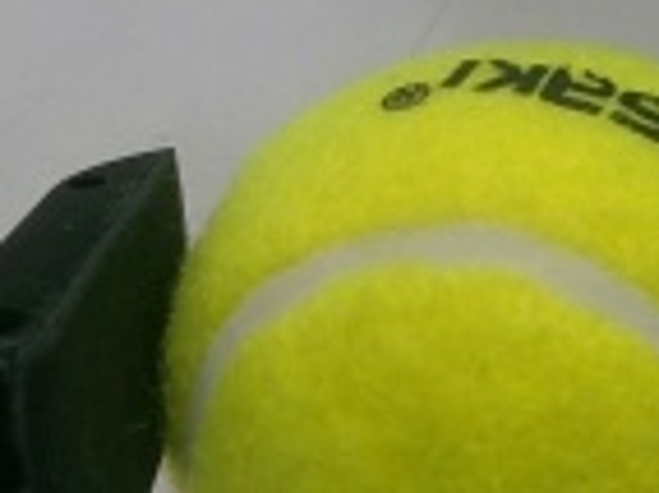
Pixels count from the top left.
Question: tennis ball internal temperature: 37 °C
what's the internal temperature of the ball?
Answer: The ball's internal temperature is 37 °C.

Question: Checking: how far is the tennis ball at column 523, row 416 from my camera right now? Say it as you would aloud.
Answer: Seven centimetres.

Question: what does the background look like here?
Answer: It's a plain, light grey surface.

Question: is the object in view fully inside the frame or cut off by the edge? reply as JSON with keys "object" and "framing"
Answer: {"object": "tennis ball", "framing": "cut off"}

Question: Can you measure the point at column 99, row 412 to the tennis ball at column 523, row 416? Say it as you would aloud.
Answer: Four centimetres.

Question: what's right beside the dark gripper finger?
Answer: A yellow tennis ball is right beside the gripper finger.

